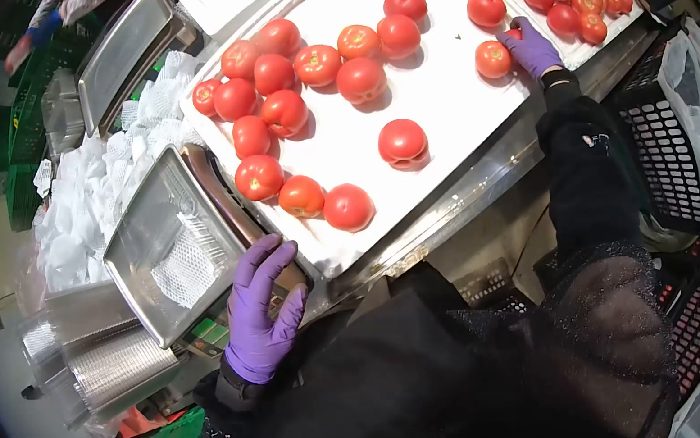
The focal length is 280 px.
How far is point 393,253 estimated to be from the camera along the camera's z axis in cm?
47.1

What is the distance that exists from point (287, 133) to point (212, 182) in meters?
0.158

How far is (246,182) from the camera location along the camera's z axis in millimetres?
375

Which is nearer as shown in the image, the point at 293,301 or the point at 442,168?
the point at 293,301

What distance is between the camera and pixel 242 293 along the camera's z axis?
249 mm

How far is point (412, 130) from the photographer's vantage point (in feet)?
1.186

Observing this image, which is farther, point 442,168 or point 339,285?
point 339,285

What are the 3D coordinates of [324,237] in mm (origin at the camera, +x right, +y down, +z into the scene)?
(-40, 29, 436)

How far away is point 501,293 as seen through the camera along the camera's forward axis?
1210mm

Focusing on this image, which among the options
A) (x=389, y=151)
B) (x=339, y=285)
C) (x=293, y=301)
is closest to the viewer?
(x=293, y=301)

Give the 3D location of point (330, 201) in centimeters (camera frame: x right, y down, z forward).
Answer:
(-2.9, -2.6, 40.4)

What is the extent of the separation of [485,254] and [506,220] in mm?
190

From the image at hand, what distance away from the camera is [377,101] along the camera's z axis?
1.347 feet

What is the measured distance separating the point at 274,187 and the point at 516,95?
1.355 feet

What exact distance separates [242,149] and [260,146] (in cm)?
2.8

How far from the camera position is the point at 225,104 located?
38.4 cm

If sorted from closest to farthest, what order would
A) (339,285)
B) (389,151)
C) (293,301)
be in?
1. (293,301)
2. (389,151)
3. (339,285)

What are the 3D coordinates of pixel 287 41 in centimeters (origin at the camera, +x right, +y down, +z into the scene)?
(-10.5, -27.8, 36.5)

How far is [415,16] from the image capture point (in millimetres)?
343

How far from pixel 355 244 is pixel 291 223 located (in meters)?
0.106

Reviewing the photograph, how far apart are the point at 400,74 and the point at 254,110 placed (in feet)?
0.826

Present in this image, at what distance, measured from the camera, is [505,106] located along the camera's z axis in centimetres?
36.8
